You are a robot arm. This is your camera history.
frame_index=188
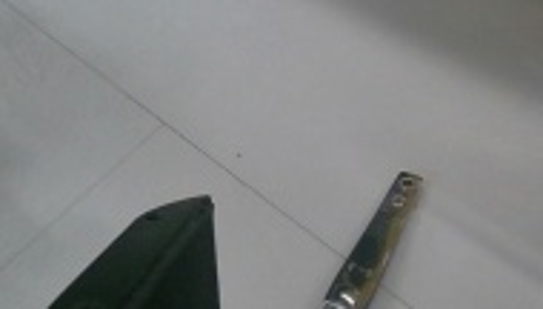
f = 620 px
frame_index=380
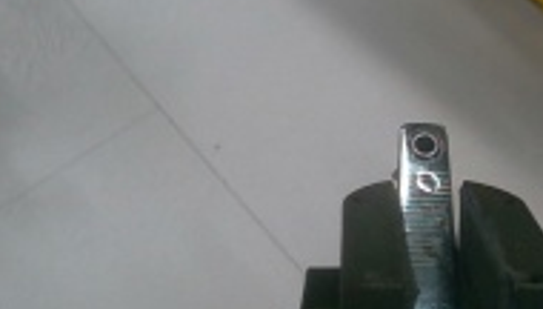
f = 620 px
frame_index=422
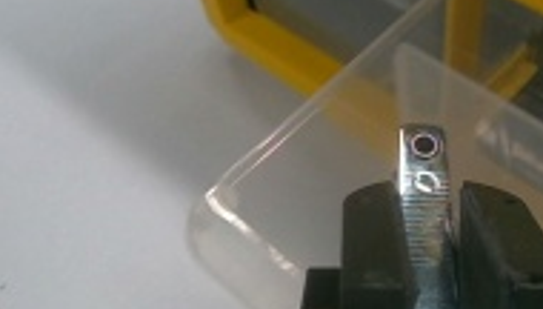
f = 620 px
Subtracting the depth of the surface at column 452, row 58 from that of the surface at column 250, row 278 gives 4 cm.
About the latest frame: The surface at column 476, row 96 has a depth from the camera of 16 cm.
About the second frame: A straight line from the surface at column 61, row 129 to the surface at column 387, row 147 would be 14 cm long.
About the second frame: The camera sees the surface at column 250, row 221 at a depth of 24 cm.
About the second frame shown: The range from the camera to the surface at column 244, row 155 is 25 cm.
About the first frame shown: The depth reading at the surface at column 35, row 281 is 22 cm.
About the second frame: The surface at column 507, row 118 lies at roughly 24 cm from the camera.
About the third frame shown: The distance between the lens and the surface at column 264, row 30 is 29 cm.
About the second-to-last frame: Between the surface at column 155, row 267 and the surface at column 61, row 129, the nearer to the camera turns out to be the surface at column 155, row 267.
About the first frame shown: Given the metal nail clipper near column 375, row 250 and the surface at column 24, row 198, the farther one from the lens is the surface at column 24, row 198.
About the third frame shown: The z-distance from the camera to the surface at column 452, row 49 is 20 cm.
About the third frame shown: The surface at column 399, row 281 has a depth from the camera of 8 cm.
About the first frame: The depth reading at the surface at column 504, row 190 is 20 cm.
